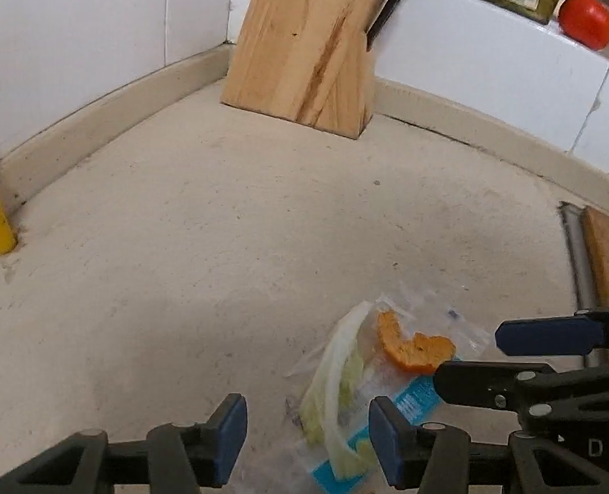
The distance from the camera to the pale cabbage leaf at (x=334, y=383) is 0.184 meters.
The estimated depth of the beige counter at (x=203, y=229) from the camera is 0.282 meters.
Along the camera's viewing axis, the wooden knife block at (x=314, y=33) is 0.358 meters out.
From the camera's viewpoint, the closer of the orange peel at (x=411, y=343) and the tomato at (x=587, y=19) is the orange peel.
